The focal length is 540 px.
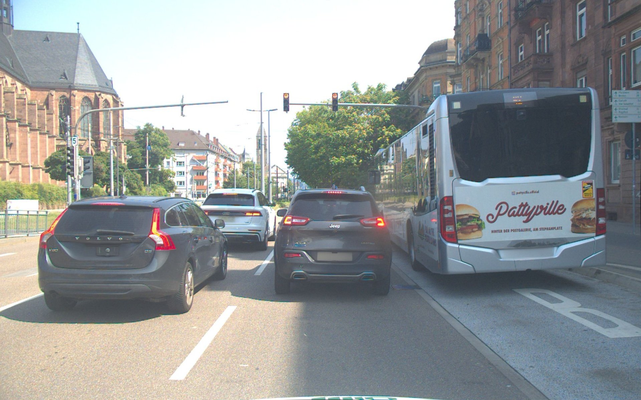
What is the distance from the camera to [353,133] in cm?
6538

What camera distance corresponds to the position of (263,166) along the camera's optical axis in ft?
153

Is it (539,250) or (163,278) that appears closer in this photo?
(163,278)

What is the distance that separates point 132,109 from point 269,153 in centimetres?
3169

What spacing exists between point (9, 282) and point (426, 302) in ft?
24.2

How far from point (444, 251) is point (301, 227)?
2.23m

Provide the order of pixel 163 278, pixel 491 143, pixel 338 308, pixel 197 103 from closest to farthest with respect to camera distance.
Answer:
pixel 163 278 < pixel 338 308 < pixel 491 143 < pixel 197 103

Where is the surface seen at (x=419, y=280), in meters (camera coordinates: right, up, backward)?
(1.72, -1.47, -9.96)

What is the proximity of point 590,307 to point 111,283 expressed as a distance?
6.08 meters

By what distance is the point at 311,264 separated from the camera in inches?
308

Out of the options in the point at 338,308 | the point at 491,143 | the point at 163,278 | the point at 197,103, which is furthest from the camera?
the point at 197,103

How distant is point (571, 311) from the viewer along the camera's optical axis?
6.89 metres

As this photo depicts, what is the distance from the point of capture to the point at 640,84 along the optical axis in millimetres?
20376

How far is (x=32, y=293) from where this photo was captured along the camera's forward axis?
27.9ft

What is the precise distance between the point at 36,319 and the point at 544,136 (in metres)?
7.29

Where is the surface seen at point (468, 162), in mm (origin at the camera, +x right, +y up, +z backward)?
(2140, 486, -8071)

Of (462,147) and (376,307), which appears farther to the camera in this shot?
(462,147)

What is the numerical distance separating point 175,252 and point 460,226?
4162mm

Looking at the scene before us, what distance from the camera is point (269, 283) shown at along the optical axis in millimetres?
9480

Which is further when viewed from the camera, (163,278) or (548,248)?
(548,248)

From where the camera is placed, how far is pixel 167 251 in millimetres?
6471

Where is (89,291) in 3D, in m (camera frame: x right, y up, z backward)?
(-2.79, -1.06, -6.35)

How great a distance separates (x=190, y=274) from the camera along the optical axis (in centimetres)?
709
